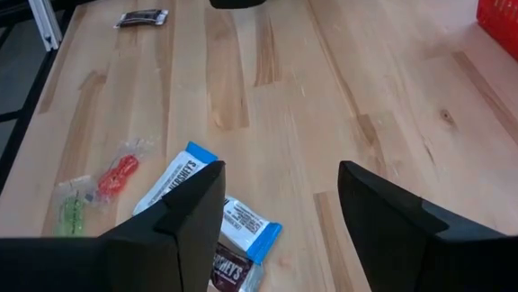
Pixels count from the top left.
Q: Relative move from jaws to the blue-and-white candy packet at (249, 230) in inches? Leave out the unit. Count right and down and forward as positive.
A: (-0.8, 3.7, 3.3)
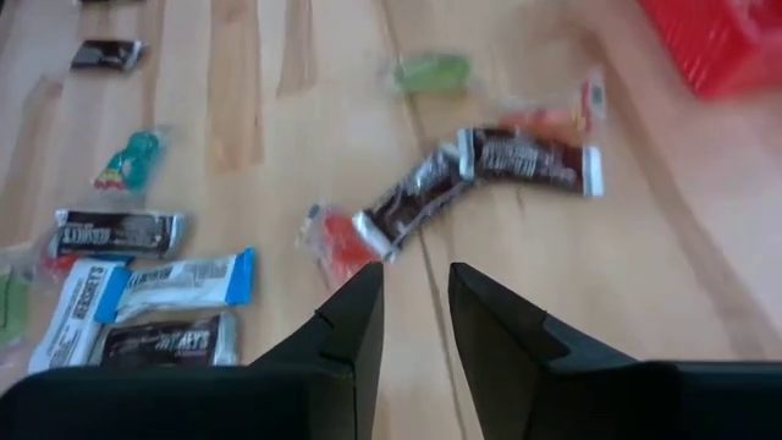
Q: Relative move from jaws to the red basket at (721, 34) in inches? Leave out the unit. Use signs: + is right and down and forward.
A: (5.4, -2.8, 3.8)
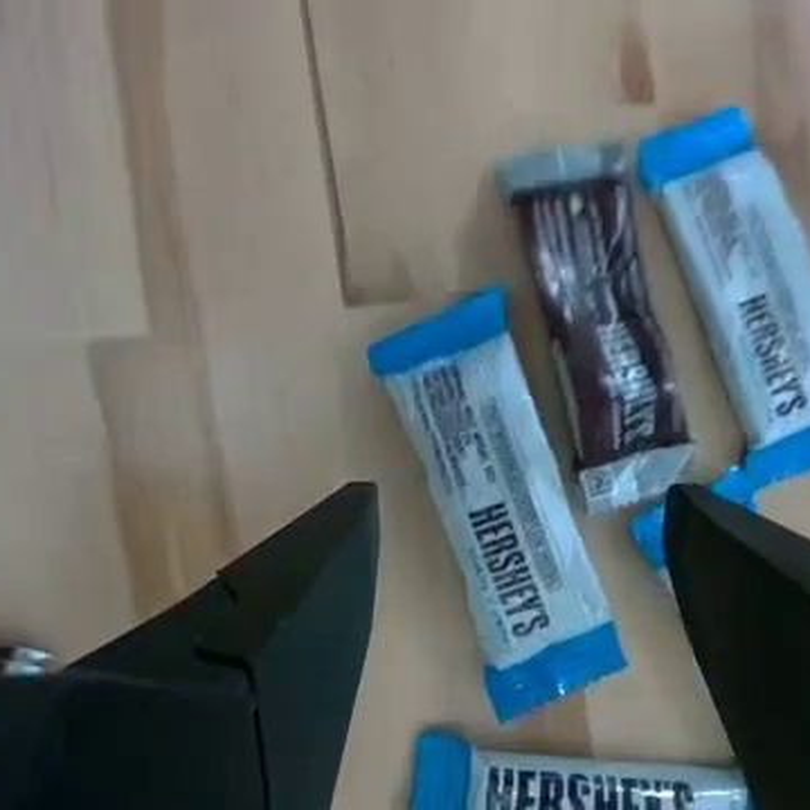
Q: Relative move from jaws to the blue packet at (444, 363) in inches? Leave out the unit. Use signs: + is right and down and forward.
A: (-0.7, -0.3, 2.3)
